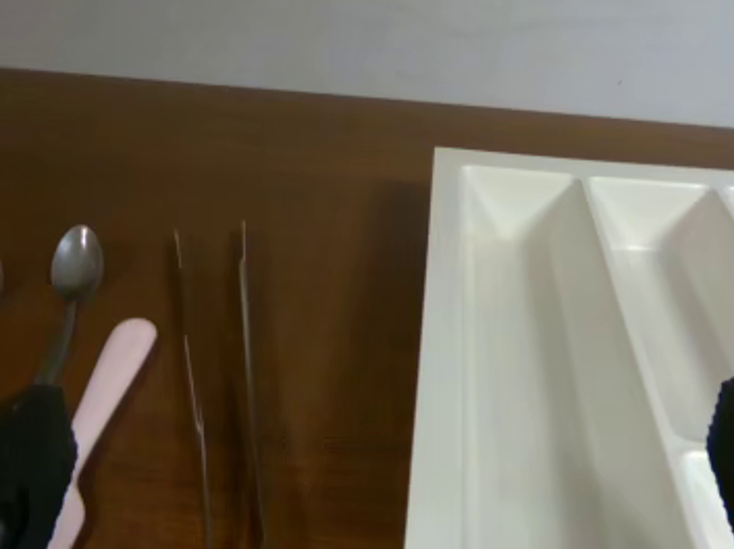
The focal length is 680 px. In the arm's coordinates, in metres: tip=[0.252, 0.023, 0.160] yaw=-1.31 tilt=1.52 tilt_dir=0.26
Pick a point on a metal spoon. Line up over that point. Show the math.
Metal spoon: pixel (77, 256)
Spot straight below the gripper: below the picture
Gap right in the picture ≈ -0.168 m
Gap up in the picture ≈ 0.236 m
Picture right, in the arm's axes = (cos(yaw), sin(yaw)) = (cos(-1.31), sin(-1.31)) = (0.258, -0.966)
Picture up, in the arm's axes = (-sin(yaw), cos(yaw)) = (0.966, 0.258)
Move = gap right × picture right + gap up × picture up = -0.168 × (0.258, -0.966) + 0.236 × (0.966, 0.258) = (0.185, 0.223) m
Target = tip + move = (0.252, 0.023) + (0.185, 0.223) = (0.437, 0.246) m
Length of the move = √(0.185² + 0.223²) = 0.290 m
Already lined up (within 0.02 m)? 0.290 ≥ 0.02, so no
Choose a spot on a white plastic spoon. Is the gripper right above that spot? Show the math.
White plastic spoon: pixel (129, 342)
Spot straight below the gripper: below the picture
Gap right in the picture ≈ -0.122 m
Gap up in the picture ≈ 0.185 m
Picture right, in the arm's axes = (cos(yaw), sin(yaw)) = (cos(-1.31), sin(-1.31)) = (0.258, -0.966)
Picture up, in the arm's axes = (-sin(yaw), cos(yaw)) = (0.966, 0.258)
Move = gap right × picture right + gap up × picture up = -0.122 × (0.258, -0.966) + 0.185 × (0.966, 0.258) = (0.147, 0.166) m
Target = tip + move = (0.252, 0.023) + (0.147, 0.166) = (0.399, 0.189) m
Length of the move = √(0.147² + 0.166²) = 0.222 m
Lined up (within 0.02 m)? 0.222 ≥ 0.02, so no
